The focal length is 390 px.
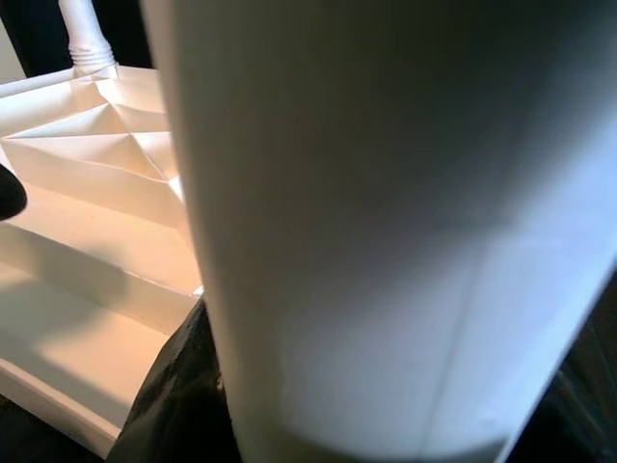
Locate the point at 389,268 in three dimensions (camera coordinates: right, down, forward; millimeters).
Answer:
(11, 6, 52)

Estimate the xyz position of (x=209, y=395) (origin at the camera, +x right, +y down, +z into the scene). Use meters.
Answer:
(-0.015, 0.026, 0.060)

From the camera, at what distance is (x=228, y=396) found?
6.2cm

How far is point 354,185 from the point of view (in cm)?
4.9

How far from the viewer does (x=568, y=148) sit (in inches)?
1.89

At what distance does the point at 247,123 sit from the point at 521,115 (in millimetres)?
33

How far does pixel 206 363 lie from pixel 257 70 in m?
0.045

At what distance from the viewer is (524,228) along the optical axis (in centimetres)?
5.1

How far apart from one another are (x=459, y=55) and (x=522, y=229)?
0.077ft

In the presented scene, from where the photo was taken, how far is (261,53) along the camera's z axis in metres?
0.046

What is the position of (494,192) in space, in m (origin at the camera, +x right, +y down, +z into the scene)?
(0.023, -0.004, 0.049)

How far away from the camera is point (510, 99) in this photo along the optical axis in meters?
0.045

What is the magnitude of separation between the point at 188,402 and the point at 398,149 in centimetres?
4.8

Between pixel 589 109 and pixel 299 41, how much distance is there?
0.035 m

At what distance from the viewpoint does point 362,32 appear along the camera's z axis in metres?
0.043

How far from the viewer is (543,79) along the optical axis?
44 mm

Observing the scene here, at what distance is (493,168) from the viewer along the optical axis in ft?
0.156
